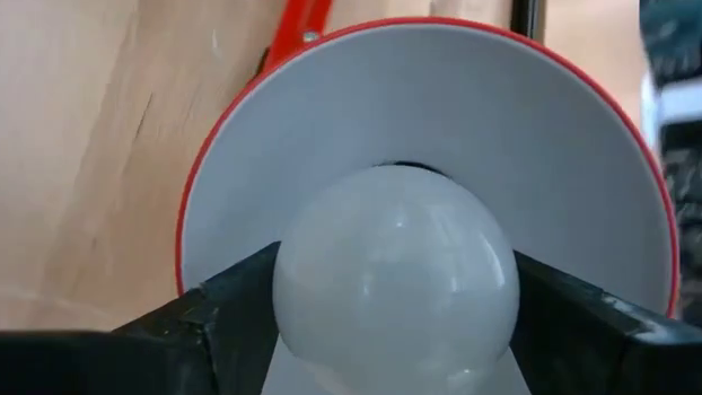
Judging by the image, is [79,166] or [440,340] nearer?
[440,340]

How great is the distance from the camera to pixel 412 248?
0.075 m

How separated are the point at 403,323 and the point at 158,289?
11.0 centimetres

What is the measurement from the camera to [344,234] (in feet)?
0.254

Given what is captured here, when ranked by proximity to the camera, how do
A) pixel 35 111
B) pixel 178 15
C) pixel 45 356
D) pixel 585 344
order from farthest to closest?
pixel 178 15, pixel 35 111, pixel 585 344, pixel 45 356

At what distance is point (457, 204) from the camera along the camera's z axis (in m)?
0.079

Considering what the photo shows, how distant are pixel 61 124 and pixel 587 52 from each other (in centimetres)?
77.6

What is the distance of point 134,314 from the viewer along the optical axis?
5.38 inches

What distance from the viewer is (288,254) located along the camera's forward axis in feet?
0.271

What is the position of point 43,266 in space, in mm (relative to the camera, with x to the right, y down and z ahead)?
(-100, 23, 120)

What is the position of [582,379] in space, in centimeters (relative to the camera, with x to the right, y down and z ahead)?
(4.3, 3.4, 6.6)

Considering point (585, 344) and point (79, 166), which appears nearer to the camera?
point (585, 344)

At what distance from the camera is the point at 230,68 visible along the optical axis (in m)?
0.169

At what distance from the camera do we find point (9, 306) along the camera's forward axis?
0.372 ft

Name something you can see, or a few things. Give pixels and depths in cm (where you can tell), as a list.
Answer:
- lightbulb (395,264): 7.5 cm
- lampshade (441,119)

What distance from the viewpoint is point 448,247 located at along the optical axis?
0.075 metres

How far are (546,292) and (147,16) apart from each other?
16.8 centimetres

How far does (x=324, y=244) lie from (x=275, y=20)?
0.501 ft
